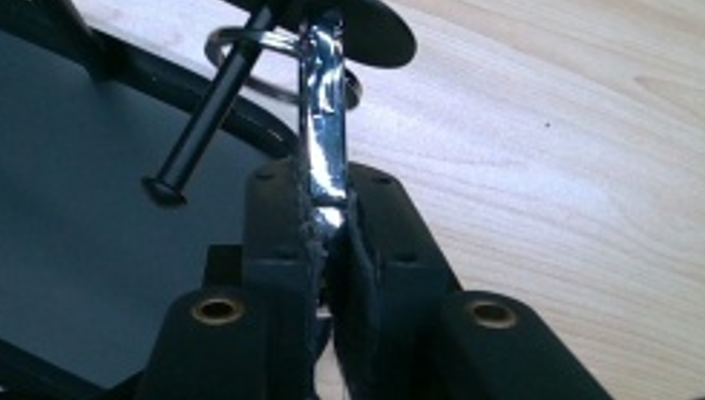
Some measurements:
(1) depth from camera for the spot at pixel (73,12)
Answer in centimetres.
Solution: 22.7 cm
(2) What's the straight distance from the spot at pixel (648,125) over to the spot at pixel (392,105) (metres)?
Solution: 0.125 m
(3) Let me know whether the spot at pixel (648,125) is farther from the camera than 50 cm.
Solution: no
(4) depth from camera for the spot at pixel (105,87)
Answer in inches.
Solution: 11.3 in
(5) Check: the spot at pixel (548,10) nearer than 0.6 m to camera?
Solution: yes
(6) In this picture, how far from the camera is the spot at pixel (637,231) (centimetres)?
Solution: 31.7 cm
